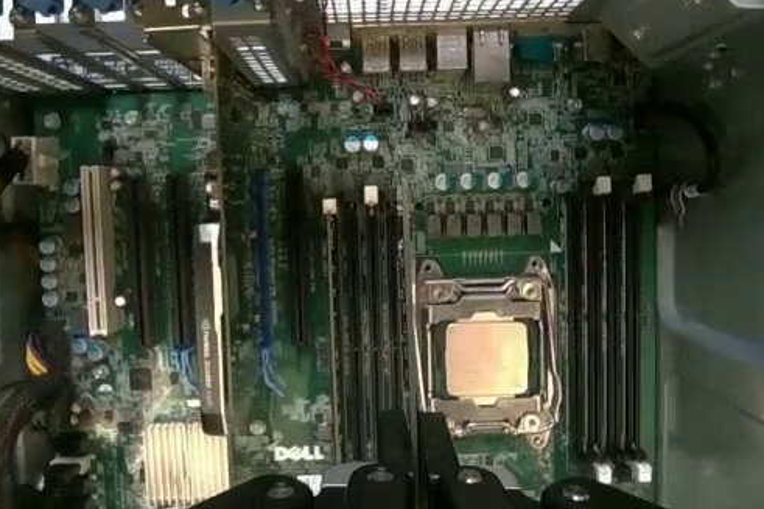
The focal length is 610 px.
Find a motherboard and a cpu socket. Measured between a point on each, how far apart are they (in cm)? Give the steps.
Motherboard: at (277, 266), depth: about 32.1 cm
Cpu socket: at (487, 336), depth: about 31.6 cm
Difference across the image: about 11.5 cm
Depth difference = 32.1 - 31.6 = 0.5 cm
Distance = sqrt(difference across the image^2 + depth difference^2) = sqrt(11.5^2 + 0.5^2) = 11.5 cm
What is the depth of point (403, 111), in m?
0.315
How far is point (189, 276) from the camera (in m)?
0.315
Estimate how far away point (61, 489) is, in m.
0.313
